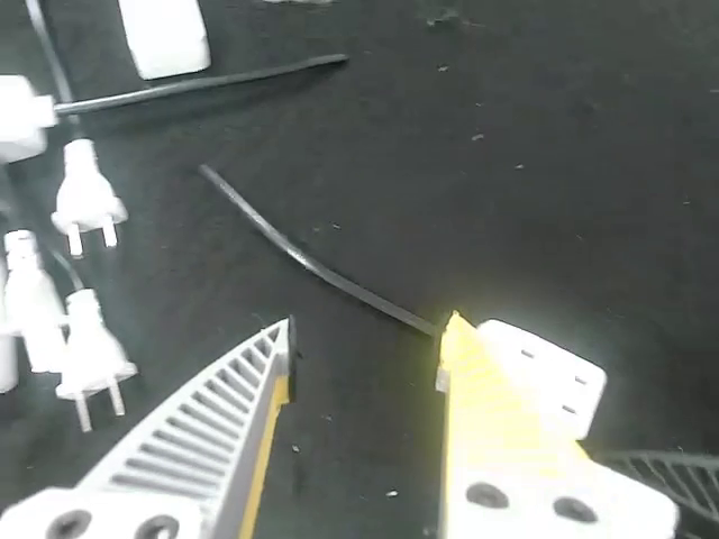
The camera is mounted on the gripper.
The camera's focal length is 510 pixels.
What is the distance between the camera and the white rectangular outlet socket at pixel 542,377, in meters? 0.190 m
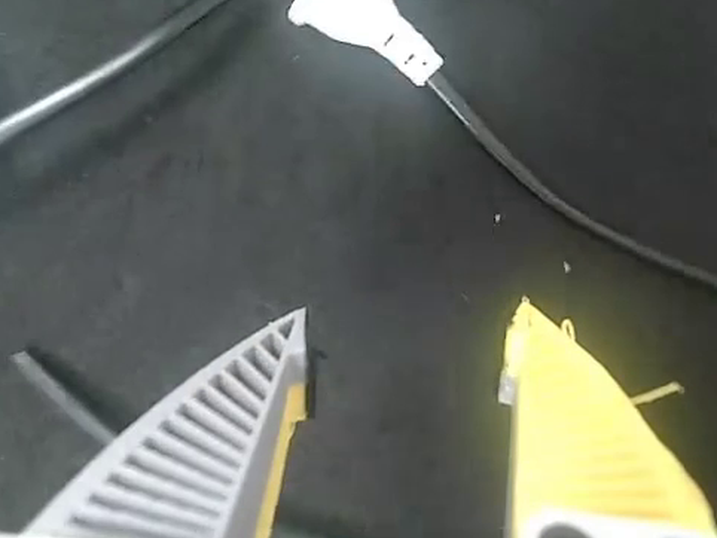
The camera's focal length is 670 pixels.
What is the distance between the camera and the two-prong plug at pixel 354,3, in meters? 0.163 m
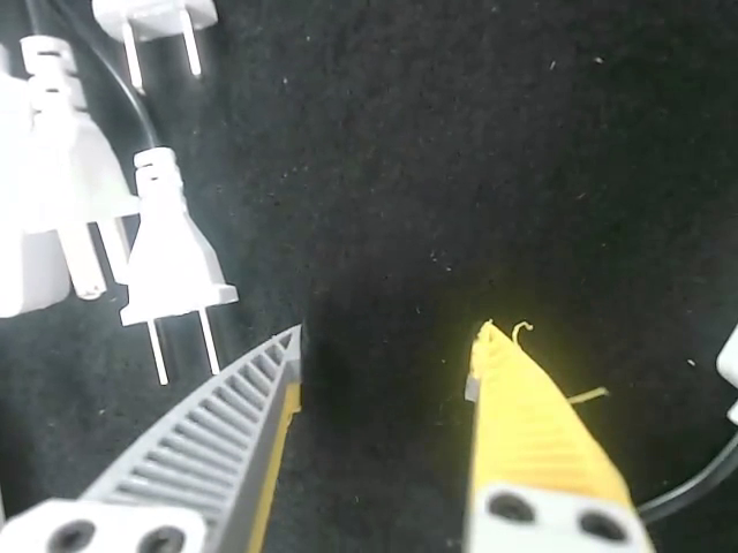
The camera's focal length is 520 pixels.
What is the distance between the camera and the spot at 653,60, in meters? 0.124 m
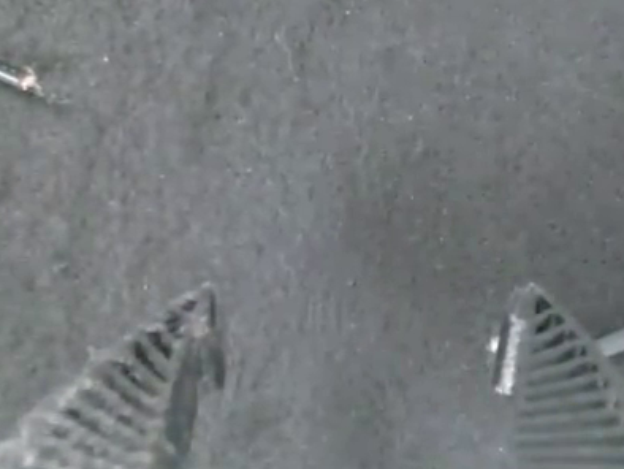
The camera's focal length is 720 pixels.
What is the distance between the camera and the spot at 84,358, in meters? 0.166 m
